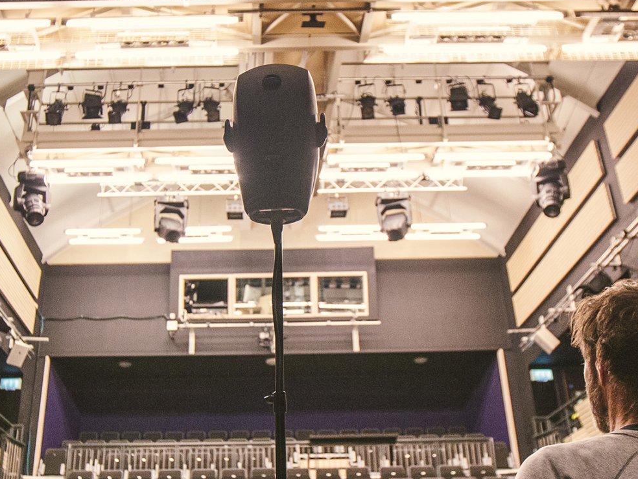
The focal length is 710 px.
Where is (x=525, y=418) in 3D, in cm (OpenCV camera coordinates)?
(327, 290, 1130)

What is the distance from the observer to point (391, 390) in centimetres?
1337

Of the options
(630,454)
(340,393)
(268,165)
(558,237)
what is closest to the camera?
(630,454)

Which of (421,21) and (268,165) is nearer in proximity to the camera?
(268,165)

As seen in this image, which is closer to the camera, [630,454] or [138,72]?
[630,454]

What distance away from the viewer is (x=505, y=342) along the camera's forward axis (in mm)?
12338

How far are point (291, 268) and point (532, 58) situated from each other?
7140mm

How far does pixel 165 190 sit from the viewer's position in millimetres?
8917

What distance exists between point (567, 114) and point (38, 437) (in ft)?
30.5

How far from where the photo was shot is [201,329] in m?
12.3

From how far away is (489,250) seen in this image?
13.2 m

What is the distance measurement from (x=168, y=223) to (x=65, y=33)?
4422 millimetres

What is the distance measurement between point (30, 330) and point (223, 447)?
372 cm

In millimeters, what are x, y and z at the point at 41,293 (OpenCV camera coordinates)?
(-4923, 992, 12180)

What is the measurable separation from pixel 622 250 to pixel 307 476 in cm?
506

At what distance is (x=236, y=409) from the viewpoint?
13.1m

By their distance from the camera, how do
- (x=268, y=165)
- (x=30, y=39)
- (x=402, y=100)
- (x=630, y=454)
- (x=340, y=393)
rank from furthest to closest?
(x=340, y=393) > (x=402, y=100) > (x=30, y=39) > (x=268, y=165) > (x=630, y=454)

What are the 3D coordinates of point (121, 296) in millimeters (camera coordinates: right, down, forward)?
(-3558, 1066, 12413)

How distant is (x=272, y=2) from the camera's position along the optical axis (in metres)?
5.86

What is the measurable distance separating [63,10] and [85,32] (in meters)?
0.23

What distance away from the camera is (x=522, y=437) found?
11.0 metres

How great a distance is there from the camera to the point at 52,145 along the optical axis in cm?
853

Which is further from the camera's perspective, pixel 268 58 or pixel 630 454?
pixel 268 58
